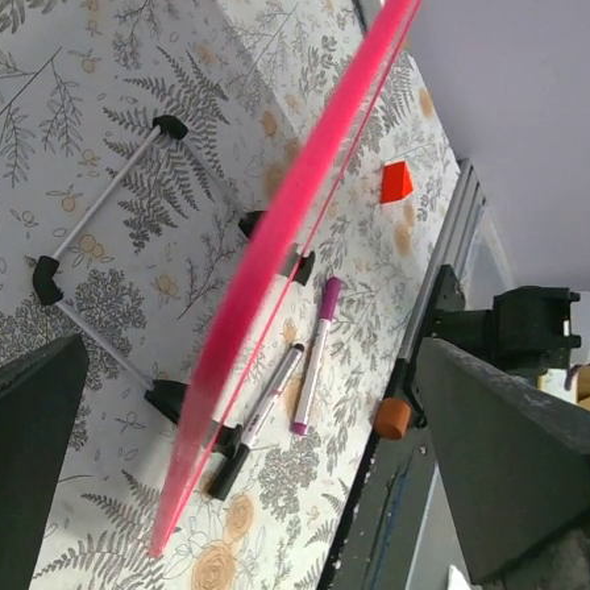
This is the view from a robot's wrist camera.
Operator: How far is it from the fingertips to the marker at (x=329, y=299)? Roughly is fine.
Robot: 0.35 meters
